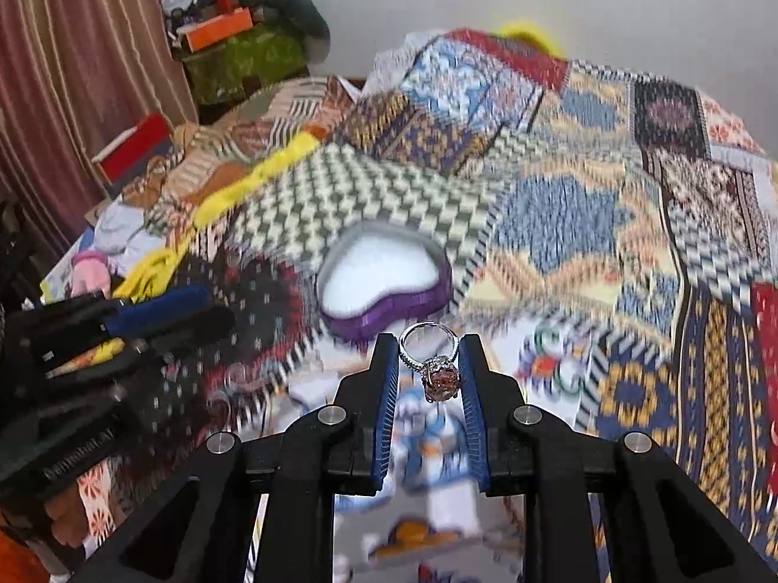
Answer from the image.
Query: Would the right arm have the shorter reach to the orange box seen at x=223, y=26, if arms stood at the photo's left and right edges?
Result: No.
Query: Someone facing the camera is told to glance toward the orange box seen at x=223, y=26. With 12 o'clock straight ahead, should they glance nearer 9 o'clock or 3 o'clock?
Result: 3 o'clock.
